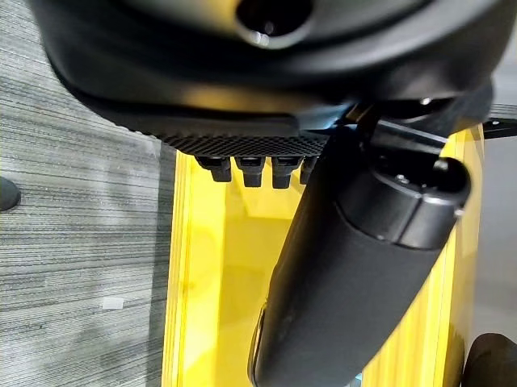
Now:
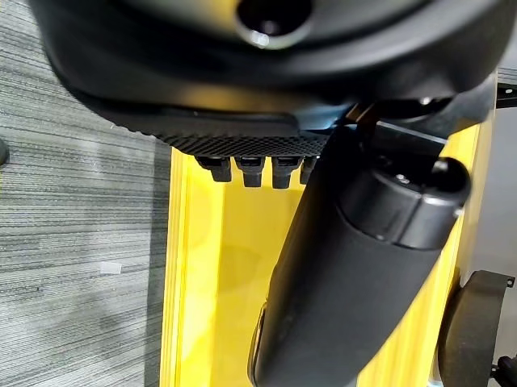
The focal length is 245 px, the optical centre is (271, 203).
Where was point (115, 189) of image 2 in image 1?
[120, 225]
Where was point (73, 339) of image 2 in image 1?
[74, 377]
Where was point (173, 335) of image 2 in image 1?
[172, 374]
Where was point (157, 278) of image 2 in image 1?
[158, 312]
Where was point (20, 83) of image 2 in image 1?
[34, 131]
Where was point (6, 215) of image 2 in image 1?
[13, 255]
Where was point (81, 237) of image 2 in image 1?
[86, 273]
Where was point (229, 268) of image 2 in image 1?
[230, 301]
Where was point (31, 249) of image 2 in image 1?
[36, 287]
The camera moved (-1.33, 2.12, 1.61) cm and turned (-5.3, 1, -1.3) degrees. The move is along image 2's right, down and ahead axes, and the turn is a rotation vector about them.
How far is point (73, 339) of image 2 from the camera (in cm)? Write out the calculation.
Same point in image 1: (74, 377)
Lens distortion: small
With the camera's turn undone = (74, 377) rotated by (5.3, -1, 1.3) degrees = (75, 343)
Shift in y = 343 - 339 = 4 px, too small to triangulate
Depth ~ 51.8 cm
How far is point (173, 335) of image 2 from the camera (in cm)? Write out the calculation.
Same point in image 1: (172, 374)
Lens distortion: small
With the camera's turn undone = (172, 374) rotated by (5.3, -1, 1.3) degrees = (169, 341)
Shift in y = 341 - 335 = 6 px, too small to triangulate
Depth ~ 47.1 cm
